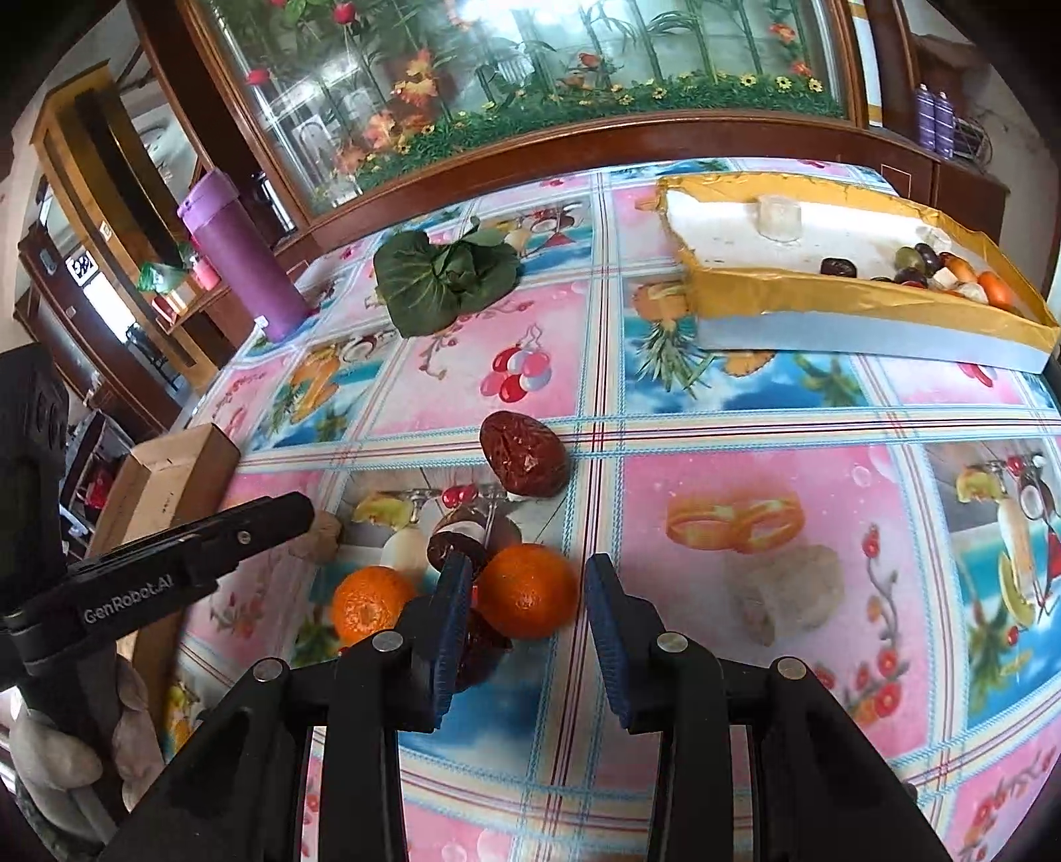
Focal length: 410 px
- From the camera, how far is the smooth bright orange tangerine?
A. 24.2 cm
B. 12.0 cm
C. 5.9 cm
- B.
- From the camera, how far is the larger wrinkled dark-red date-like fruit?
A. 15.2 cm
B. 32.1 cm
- A.
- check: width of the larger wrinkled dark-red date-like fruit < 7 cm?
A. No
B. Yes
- B.
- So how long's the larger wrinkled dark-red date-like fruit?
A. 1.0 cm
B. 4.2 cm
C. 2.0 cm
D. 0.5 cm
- B.
